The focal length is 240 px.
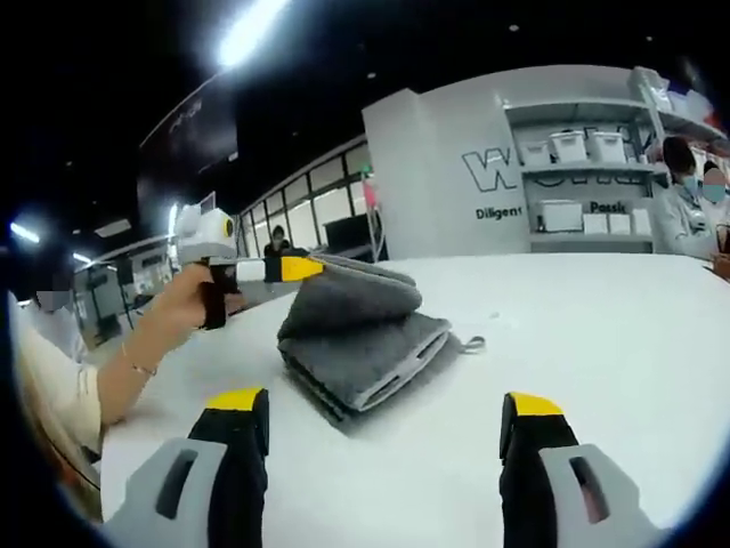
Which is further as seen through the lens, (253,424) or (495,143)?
(495,143)

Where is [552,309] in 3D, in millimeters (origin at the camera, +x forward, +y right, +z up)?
(330, 297, -43)

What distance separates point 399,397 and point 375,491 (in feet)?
0.365

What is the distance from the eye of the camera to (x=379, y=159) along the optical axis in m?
2.712

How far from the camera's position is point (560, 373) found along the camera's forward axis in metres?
0.187

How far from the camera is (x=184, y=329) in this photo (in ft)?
0.705

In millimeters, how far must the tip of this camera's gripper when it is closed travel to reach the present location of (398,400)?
115

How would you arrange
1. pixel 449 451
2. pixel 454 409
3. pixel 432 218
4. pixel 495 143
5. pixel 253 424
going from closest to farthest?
pixel 253 424 → pixel 449 451 → pixel 454 409 → pixel 495 143 → pixel 432 218

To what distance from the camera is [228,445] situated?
6.0cm

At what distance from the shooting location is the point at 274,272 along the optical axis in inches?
9.72

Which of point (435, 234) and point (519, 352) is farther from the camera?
point (435, 234)

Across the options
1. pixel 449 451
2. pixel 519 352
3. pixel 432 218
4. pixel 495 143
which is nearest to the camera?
pixel 449 451

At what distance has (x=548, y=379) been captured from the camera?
188 mm

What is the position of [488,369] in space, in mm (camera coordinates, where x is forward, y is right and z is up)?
(239, 125, -95)

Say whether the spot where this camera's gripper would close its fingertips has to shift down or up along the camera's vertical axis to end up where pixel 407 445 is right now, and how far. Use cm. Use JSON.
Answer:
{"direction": "down", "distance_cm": 7.6}

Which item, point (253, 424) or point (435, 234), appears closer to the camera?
point (253, 424)

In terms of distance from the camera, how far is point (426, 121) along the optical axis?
229.4 cm

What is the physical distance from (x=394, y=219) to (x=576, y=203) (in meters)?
2.059

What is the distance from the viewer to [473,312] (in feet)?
1.323

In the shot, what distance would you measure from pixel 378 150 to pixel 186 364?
298.5 centimetres

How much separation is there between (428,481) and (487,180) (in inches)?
104.18

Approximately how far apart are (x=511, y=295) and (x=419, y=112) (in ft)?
9.080

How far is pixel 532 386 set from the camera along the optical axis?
0.618ft

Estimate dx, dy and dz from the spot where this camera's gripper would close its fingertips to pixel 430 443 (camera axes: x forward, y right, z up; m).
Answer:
(0.033, 0.031, -0.072)

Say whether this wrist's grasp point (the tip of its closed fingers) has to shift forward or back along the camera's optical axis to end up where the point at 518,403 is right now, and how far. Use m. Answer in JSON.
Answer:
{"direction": "back", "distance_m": 0.050}

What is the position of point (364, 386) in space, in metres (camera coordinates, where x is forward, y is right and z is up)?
(0.196, -0.011, -0.088)

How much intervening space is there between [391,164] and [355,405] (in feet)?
9.576
